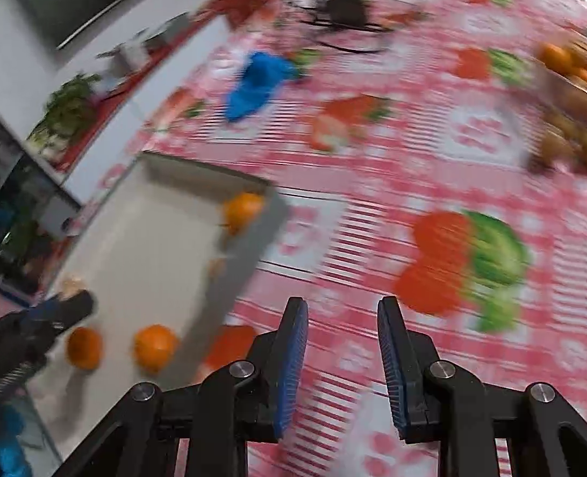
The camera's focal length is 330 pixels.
Ranking the surface at <141, 210> and the surface at <118, 70> by depth, the farther comes out as the surface at <118, 70>.
Given the surface at <269, 428> and the surface at <554, 2>, the farther one from the lens is the surface at <554, 2>.
Measured point to point, the surface at <431, 266> and the surface at <269, 428> are 6.2 in apart.
Relative to the camera, the surface at <178, 410> sits at a depth of 2.8 in.
The surface at <180, 281> and the surface at <118, 70> sit about 73.3 in from each other.
From where the picture was taken, the surface at <180, 281> is about 10.1 in away.
